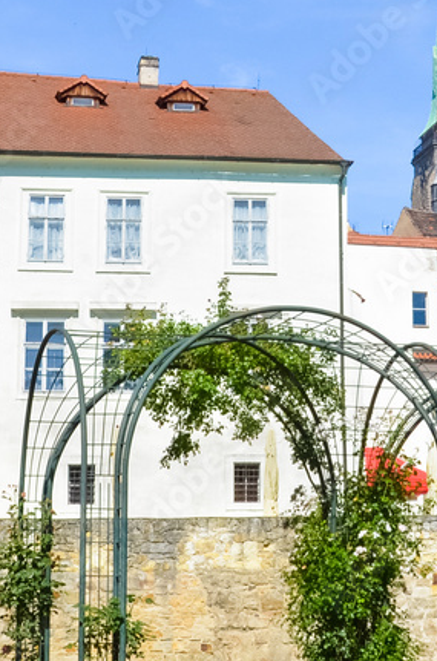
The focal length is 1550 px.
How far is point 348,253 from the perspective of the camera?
35.3 meters

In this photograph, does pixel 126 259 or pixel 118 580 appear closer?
pixel 118 580

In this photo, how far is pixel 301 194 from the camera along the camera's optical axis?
34.0 meters

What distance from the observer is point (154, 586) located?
64.9 ft

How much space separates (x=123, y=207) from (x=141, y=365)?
20.0 meters

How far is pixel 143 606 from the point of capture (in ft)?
64.5

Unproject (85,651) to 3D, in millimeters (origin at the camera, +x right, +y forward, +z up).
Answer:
(-846, 10027, -2036)

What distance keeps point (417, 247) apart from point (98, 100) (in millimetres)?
8142

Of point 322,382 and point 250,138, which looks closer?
point 322,382

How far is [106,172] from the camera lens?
33.6 m

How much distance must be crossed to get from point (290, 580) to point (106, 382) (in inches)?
106

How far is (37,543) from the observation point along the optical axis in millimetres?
11947

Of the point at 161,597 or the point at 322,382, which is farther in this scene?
the point at 161,597

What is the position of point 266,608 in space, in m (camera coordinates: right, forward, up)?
(0.61, 19.91, -3.52)

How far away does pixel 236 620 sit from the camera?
19.8m

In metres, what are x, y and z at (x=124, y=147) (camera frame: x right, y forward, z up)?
(-2.03, 33.75, 3.97)

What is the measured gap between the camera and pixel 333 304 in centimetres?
3375

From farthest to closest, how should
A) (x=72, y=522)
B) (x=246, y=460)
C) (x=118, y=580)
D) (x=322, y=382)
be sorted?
(x=246, y=460) → (x=72, y=522) → (x=322, y=382) → (x=118, y=580)

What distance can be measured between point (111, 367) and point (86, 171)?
21.4m

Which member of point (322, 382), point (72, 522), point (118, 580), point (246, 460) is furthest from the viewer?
point (246, 460)

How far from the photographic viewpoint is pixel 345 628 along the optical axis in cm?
1225

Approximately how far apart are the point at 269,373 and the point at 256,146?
21275 millimetres

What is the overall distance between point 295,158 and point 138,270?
13.9 ft
